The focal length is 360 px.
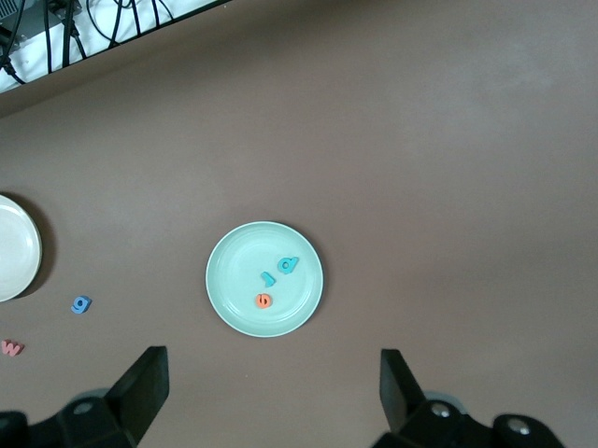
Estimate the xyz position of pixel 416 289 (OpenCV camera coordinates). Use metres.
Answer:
(0.197, 0.110, 0.617)

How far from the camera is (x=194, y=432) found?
2.181 feet

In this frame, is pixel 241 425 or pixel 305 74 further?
pixel 241 425

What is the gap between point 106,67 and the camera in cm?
62.2

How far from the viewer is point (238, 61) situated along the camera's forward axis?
23.88 inches

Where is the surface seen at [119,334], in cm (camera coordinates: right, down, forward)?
(-33.4, 20.0, 65.9)

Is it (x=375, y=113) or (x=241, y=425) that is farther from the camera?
(x=241, y=425)

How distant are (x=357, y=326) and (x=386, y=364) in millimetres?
511

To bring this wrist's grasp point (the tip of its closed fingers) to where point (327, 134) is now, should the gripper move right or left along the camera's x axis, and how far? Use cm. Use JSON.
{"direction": "right", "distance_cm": 5.5}

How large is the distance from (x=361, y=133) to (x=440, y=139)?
13.1cm

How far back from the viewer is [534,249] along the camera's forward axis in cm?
59.9

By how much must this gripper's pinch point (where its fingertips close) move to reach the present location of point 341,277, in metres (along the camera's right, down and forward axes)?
(0.080, 0.030, 0.460)

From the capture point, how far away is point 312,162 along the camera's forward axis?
0.612 metres

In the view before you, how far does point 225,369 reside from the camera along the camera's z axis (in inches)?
25.62

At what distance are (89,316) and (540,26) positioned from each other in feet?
3.010

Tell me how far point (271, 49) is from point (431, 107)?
0.282 meters

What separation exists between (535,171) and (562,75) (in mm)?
157

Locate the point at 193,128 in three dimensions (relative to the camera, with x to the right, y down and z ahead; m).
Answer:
(-0.185, -0.168, 0.621)

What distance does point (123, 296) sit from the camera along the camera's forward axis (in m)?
0.652

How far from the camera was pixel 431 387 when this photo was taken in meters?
0.629

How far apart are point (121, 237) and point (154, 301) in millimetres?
128

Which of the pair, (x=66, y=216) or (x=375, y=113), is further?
(x=66, y=216)

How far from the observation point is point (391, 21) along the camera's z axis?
23.09 inches

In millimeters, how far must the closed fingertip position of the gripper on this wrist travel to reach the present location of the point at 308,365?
513

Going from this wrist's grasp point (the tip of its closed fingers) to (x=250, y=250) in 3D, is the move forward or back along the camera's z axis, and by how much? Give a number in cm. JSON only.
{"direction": "forward", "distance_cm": 46.0}
